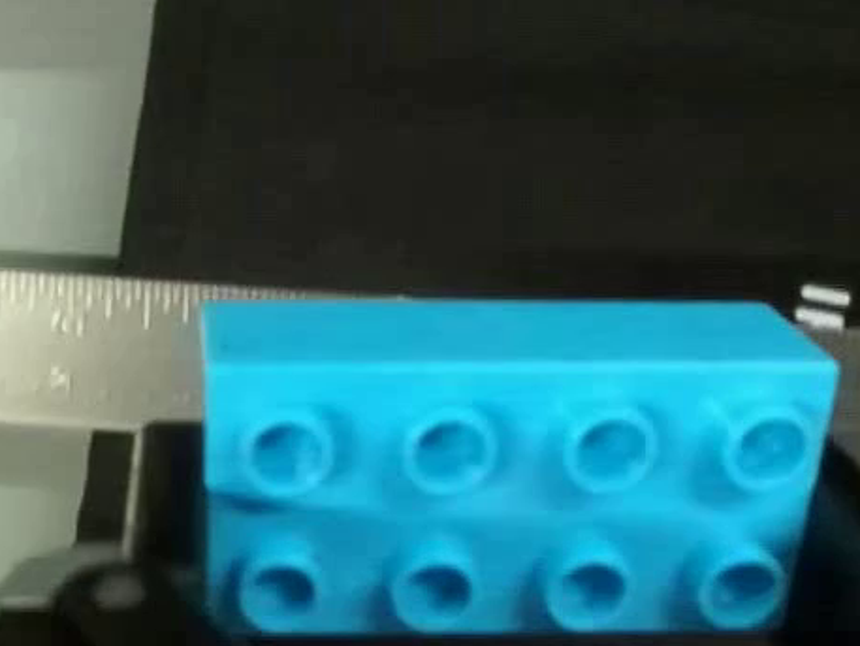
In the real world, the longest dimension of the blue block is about 6 centimeters.
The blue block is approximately 4 centimeters in width.
